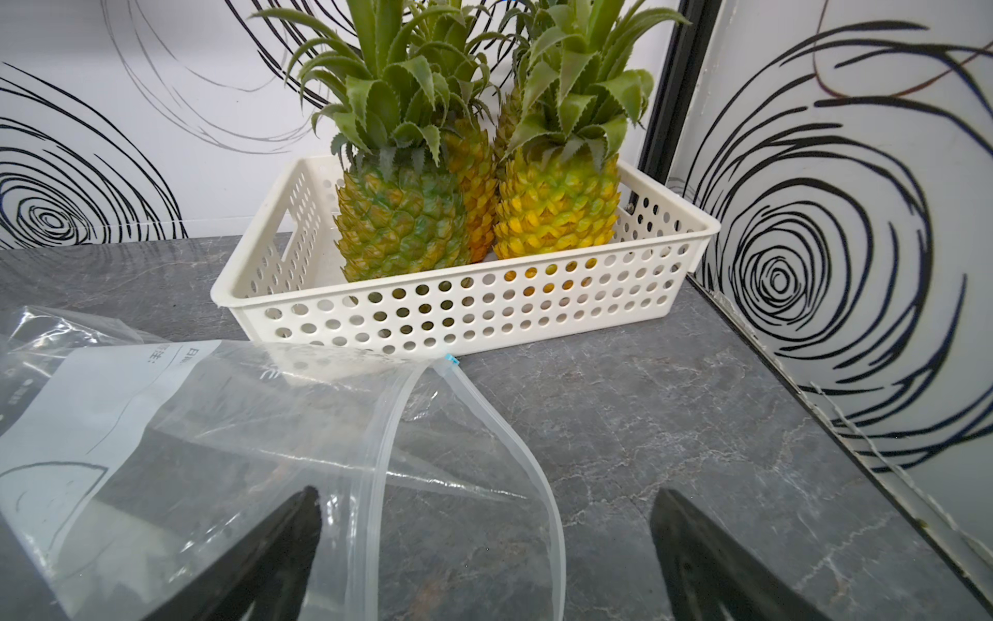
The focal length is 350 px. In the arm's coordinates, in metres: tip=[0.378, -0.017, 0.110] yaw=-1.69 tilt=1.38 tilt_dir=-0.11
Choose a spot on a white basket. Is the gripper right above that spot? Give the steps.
White basket: at (491, 305)
Going straight down, the gripper lands at: (496, 619)
Offset right in the picture ≈ -0.001 m
Offset up in the picture ≈ 0.153 m
Picture right, in the arm's axes = (cos(yaw), sin(yaw)) = (cos(-1.69), sin(-1.69)) = (-0.119, -0.993)
Picture up, in the arm's axes = (-sin(yaw), cos(yaw)) = (0.993, -0.119)
Move = offset right × picture right + offset up × picture up = -0.001 × (-0.119, -0.993) + 0.153 × (0.993, -0.119) = (0.152, -0.017) m
New position = tip + move = (0.378, -0.017) + (0.152, -0.017) = (0.530, -0.034) m
Length of the move = √(0.152² + (-0.017)²) = 0.153 m
Lined up (within 0.02 m)? 0.153 ≥ 0.02, so no
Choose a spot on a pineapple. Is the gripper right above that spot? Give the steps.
Pineapple: at (567, 138)
Going straight down, the gripper lands at: (496, 619)
Offset right in the picture ≈ 0.049 m
Offset up in the picture ≈ 0.185 m
Picture right, in the arm's axes = (cos(yaw), sin(yaw)) = (cos(-1.69), sin(-1.69)) = (-0.119, -0.993)
Picture up, in the arm's axes = (-sin(yaw), cos(yaw)) = (0.993, -0.119)
Move = offset right × picture right + offset up × picture up = 0.049 × (-0.119, -0.993) + 0.185 × (0.993, -0.119) = (0.178, -0.071) m
New position = tip + move = (0.378, -0.017) + (0.178, -0.071) = (0.556, -0.088) m
Length of the move = √(0.178² + (-0.071)²) = 0.192 m
Lined up (within 0.02 m)? 0.192 ≥ 0.02, so no
